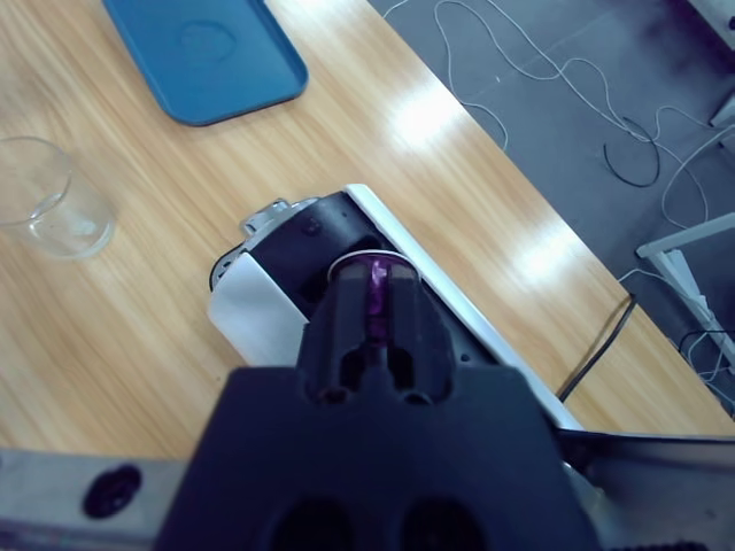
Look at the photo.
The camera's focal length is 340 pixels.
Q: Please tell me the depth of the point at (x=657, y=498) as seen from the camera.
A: 9.2 cm
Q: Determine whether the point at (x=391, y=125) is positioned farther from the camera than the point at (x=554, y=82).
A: no
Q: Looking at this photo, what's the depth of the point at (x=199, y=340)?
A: 31.2 cm
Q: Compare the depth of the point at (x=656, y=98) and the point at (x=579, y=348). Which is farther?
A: the point at (x=656, y=98)
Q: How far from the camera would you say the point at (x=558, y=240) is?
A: 45.5 cm
